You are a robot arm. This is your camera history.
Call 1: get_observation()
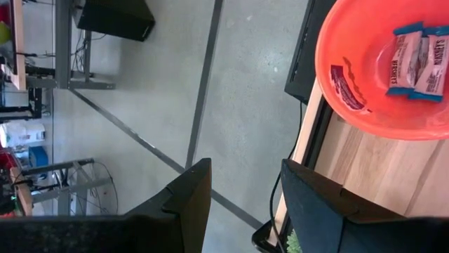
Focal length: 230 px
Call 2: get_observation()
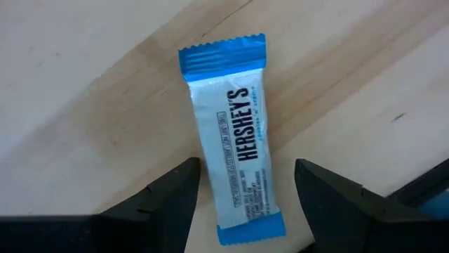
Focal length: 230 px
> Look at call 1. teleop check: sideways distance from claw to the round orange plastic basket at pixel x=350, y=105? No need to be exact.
13 cm to the right
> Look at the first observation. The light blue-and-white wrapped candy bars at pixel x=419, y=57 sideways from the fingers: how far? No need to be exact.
23 cm to the right
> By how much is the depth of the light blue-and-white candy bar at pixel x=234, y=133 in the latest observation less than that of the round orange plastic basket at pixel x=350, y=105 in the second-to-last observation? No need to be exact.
16 cm
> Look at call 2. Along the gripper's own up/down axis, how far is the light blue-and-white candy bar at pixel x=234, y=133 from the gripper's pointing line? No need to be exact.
2 cm up
